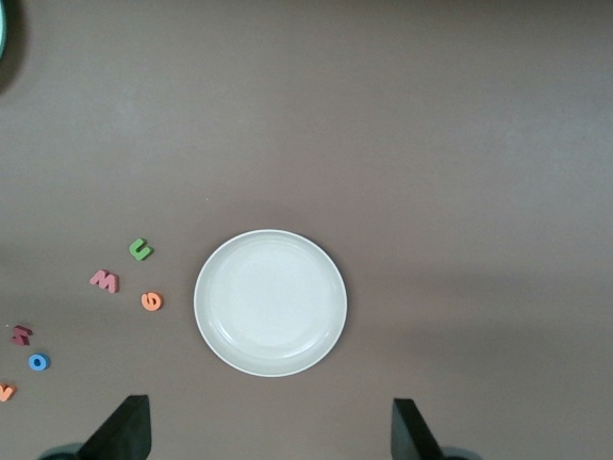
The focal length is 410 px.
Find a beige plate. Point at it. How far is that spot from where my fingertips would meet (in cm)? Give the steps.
Where the fingertips would meet: pixel (274, 407), depth ≈ 16.4 cm
Beige plate: pixel (271, 304), depth ≈ 55.4 cm
Forward = object depth − fingertip depth = 55.4 − 16.4 = 39.0 cm
Right of the fingertips ≈ -2.9 cm
Down from the fingertips ≈ 0.3 cm
Straight-line distance = √(forward² + right² + down²) = √(39.0² + (-2.9)² + 0.3²) = 39.1 cm
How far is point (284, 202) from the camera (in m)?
0.54
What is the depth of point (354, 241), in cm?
54.0
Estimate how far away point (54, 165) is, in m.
0.54
